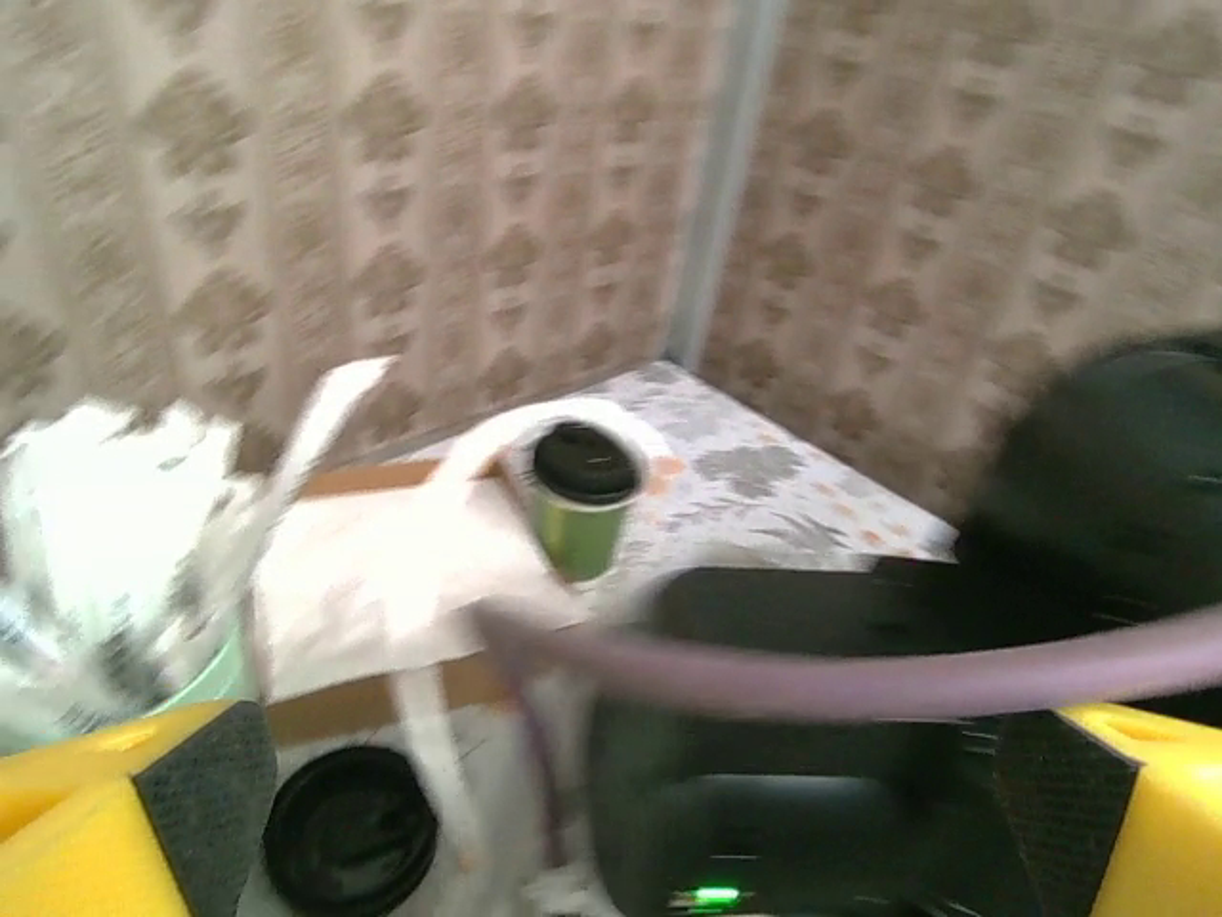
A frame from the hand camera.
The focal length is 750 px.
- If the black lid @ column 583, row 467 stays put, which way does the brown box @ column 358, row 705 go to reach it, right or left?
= right
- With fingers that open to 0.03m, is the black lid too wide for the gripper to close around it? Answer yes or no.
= Yes
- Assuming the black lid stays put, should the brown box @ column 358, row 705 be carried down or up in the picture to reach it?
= up
